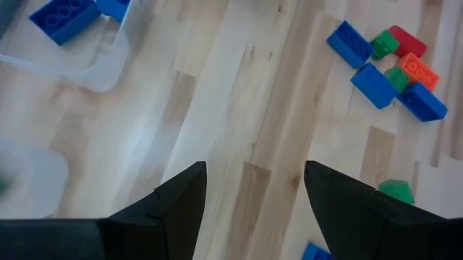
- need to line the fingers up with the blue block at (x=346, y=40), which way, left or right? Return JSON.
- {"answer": "right"}
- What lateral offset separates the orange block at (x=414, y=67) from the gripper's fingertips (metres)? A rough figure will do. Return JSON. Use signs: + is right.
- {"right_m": 0.27}
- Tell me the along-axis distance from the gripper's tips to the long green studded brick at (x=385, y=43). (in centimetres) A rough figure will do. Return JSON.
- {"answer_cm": 27}
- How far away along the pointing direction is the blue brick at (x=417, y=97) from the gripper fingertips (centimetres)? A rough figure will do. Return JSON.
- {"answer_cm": 25}
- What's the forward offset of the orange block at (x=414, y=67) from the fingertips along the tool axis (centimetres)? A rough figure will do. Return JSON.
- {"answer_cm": 28}
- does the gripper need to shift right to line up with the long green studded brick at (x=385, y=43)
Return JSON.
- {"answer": true}
